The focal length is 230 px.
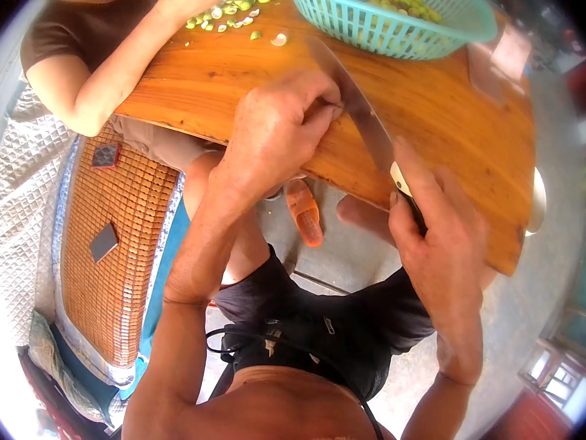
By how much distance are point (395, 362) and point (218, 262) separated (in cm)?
104.7

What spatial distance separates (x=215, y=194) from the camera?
0.637ft

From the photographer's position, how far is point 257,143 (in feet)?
0.54

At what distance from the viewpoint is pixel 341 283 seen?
85.8 cm

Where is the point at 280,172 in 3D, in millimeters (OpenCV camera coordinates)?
(-10, -39, 184)

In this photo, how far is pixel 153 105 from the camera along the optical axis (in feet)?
0.81

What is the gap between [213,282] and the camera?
0.903 ft

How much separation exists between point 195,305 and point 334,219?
0.67m

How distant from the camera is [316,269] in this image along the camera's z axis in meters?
0.88

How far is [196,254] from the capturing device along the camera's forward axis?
23.0 centimetres

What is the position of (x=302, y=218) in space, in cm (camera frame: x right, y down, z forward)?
(3.5, -0.5, 85.1)

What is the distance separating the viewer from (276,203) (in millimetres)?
880

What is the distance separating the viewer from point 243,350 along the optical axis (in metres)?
0.39

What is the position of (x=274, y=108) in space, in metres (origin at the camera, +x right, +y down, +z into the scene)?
(-0.013, -0.081, 0.148)
